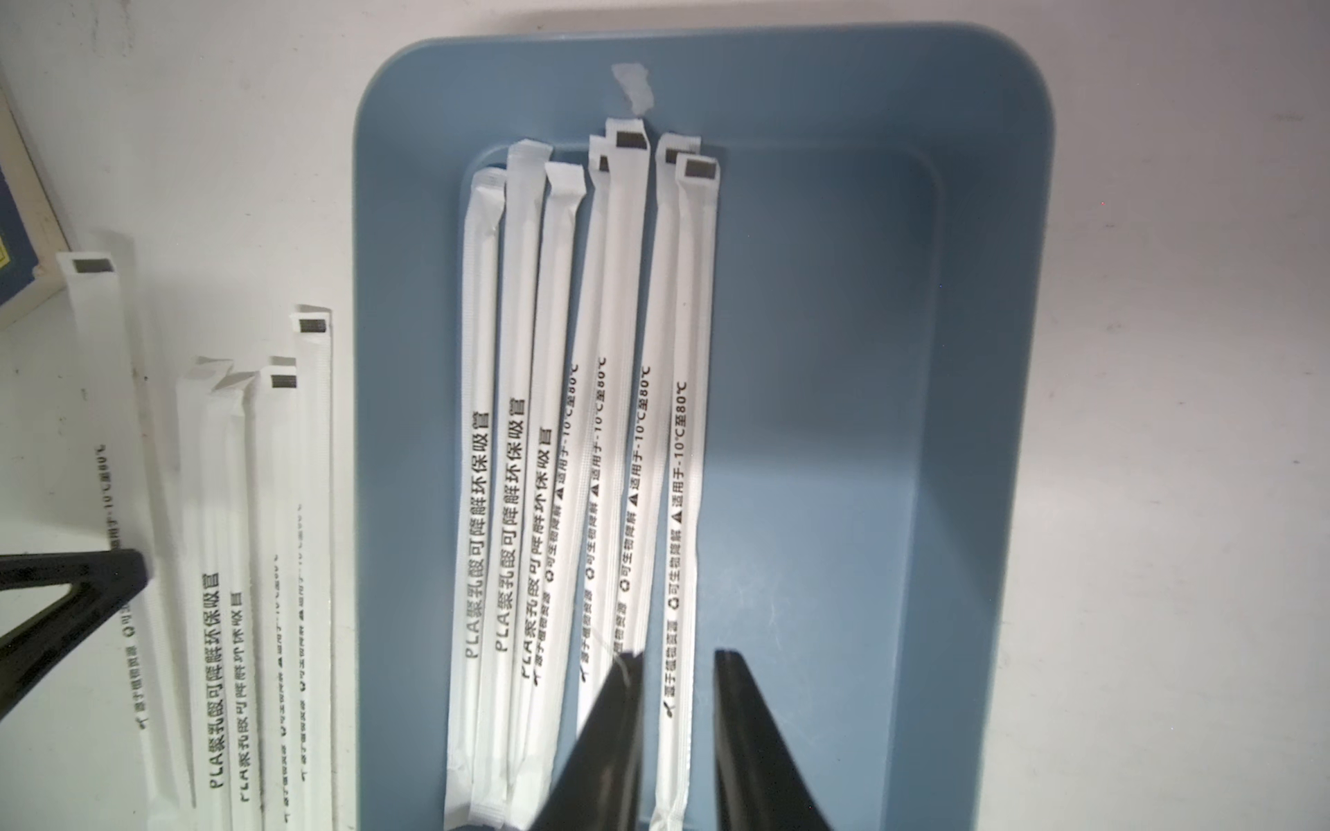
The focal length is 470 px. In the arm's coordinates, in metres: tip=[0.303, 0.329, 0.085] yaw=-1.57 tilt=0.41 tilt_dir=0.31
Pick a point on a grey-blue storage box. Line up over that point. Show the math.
Grey-blue storage box: pixel (864, 432)
Spot straight below the gripper: (693, 551)
Offset right in the image ≈ 0.057 m
Offset up in the image ≈ 0.041 m
Image right, in the arm's axes = (cos(yaw), sin(yaw)) = (cos(-1.57), sin(-1.57)) = (0.001, -1.000)
Image up, in the arm's axes = (-sin(yaw), cos(yaw)) = (1.000, 0.001)
Move = offset right × image right + offset up × image up = 0.057 × (0.001, -1.000) + 0.041 × (1.000, 0.001) = (0.041, -0.057) m
New position = tip + move = (0.303, 0.329) + (0.041, -0.057) = (0.344, 0.272) m
Length of the move = √(0.041² + (-0.057)²) = 0.070 m
Lined up already (within 0.02 m)? 0.070 ≥ 0.02, so no
